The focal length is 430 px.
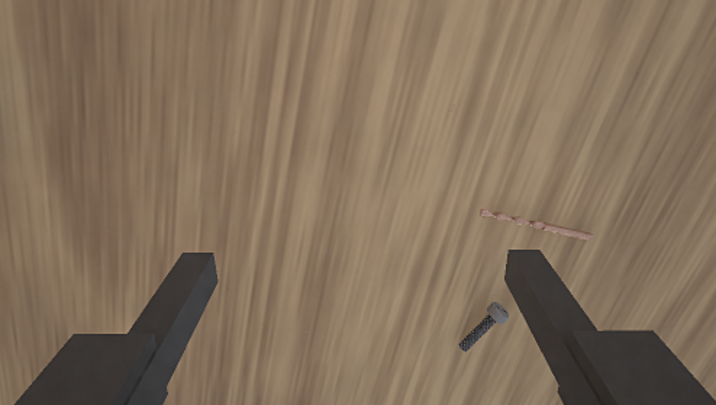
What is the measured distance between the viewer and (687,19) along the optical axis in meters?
0.180

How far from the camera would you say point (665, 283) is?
246 millimetres

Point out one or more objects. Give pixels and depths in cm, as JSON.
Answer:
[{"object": "bolt", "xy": [484, 324], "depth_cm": 24.7}]

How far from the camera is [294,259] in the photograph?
0.233 metres

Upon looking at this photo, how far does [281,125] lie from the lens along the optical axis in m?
0.199

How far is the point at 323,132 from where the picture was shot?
20.1 cm

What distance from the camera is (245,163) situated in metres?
0.207

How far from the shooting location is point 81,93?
190 millimetres

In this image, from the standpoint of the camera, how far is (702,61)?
0.189 metres
